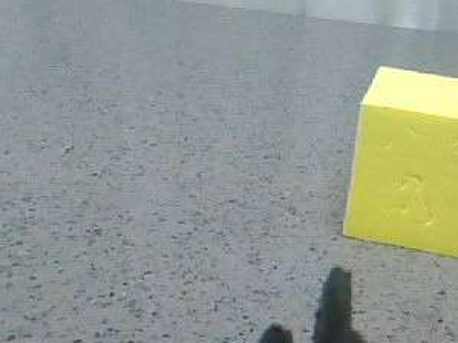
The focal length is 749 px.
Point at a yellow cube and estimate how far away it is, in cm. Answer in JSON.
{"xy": [428, 161], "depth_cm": 30.6}
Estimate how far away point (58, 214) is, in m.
0.318
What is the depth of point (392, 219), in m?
0.319
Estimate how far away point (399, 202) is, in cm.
31.5
